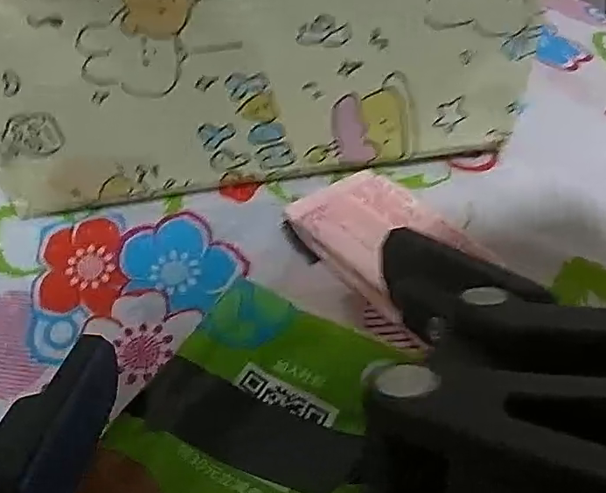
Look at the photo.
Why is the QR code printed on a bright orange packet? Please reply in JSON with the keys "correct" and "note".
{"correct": false, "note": "The packet with the QR code is green with a dark band, not orange."}
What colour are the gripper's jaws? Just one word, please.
Black
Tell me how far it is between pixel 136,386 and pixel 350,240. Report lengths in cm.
7.7
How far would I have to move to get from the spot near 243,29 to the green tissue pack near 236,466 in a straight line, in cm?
11.1
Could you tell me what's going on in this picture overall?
A dark gripper is reaching over a white cloth printed with bright flowers, with one jaw by a folded pink item. A packet with a QR code lies between the jaws, and a pale surface covered in cartoon doodles stands behind them.
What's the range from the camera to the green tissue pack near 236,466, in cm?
9.9
